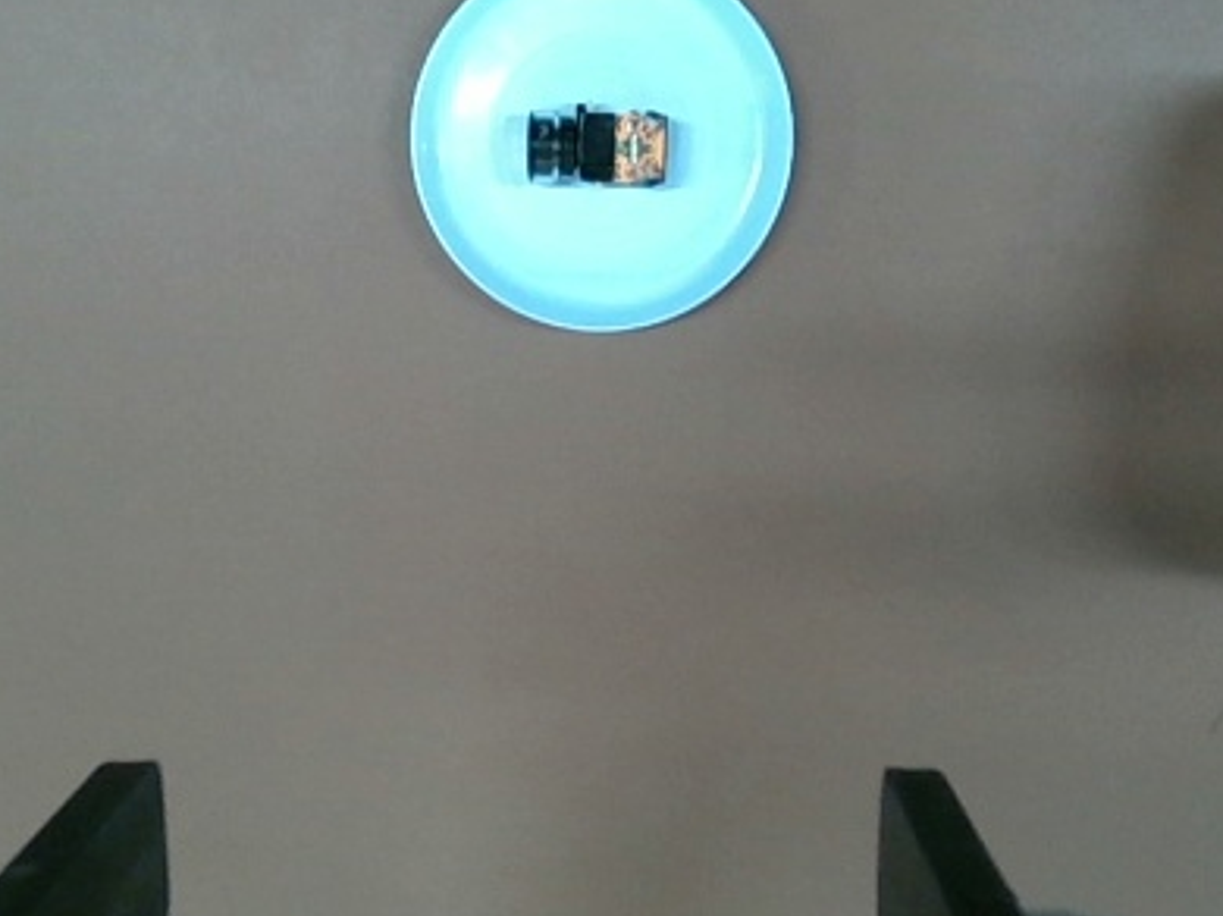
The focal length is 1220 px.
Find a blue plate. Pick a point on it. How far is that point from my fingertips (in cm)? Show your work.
Where the fingertips would meet: at (523, 837), depth ≈ 16.4 cm
Blue plate: at (606, 26), depth ≈ 59.2 cm
Ahead = object depth - fingertip depth = 59.2 - 16.4 = 42.8 cm
Right of the fingertips ≈ 1.4 cm
Down from the fingertips ≈ -23.3 cm
Total distance = √(ahead² + right² + down²) = √(42.8² + 1.4² + (-23.3)²) = 48.8 cm
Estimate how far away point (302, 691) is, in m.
0.66
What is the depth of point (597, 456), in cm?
63.3
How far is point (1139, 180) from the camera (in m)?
0.61
